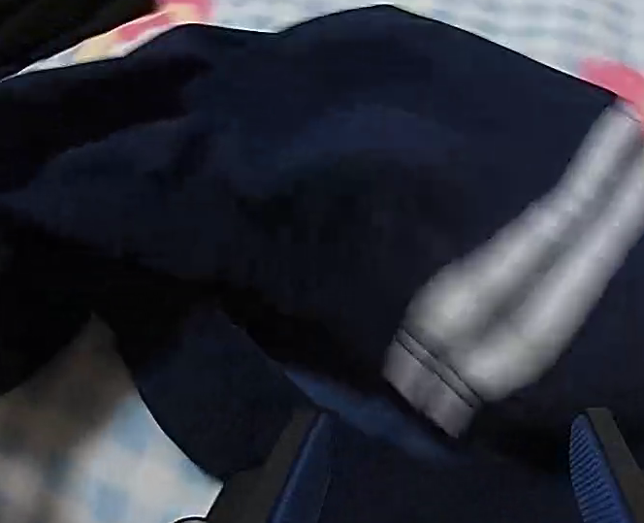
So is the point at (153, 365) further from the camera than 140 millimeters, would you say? yes
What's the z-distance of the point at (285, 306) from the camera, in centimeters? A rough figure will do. 19 centimeters
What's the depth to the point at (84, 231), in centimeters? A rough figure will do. 19 centimeters
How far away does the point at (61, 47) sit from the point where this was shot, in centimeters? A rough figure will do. 43 centimeters
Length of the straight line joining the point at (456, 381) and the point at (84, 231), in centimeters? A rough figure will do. 13 centimeters
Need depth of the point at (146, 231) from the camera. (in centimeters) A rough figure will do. 19 centimeters
